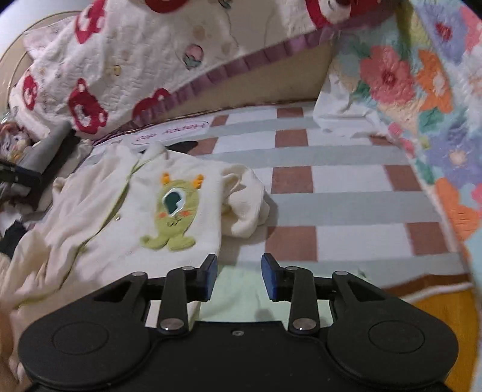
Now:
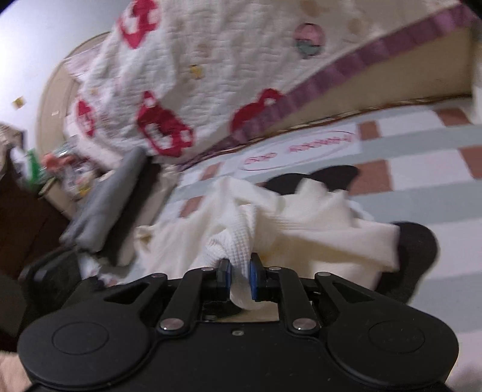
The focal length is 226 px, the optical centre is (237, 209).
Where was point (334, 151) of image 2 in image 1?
[190, 133]
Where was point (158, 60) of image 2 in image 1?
[94, 57]
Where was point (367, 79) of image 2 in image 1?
[230, 85]
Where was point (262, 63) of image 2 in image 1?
[159, 70]
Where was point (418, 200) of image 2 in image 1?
[224, 159]
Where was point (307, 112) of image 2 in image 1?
[185, 107]
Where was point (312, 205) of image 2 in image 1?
[147, 153]
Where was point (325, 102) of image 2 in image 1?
[198, 100]
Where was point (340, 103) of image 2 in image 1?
[209, 102]
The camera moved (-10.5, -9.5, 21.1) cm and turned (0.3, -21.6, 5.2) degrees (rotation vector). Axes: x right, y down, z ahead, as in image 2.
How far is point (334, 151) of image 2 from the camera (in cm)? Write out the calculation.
Match in image 1: (190, 133)
Lens distortion: too large to triangulate
Estimated depth: about 38.9 cm
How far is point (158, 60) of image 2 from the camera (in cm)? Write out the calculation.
Match in image 1: (94, 57)
Lens distortion: too large to triangulate
Estimated depth: about 48.7 cm
